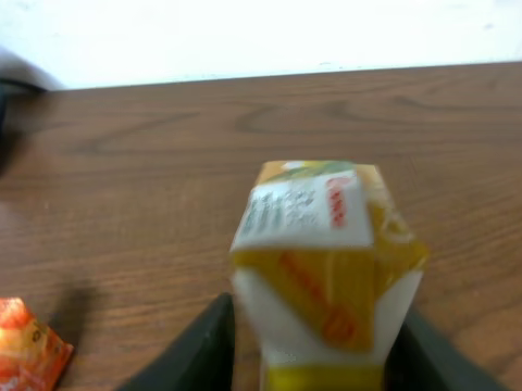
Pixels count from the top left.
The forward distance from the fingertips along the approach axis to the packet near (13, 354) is 0.030 m.
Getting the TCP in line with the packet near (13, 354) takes 0.117 m to the left and 0.048 m down.
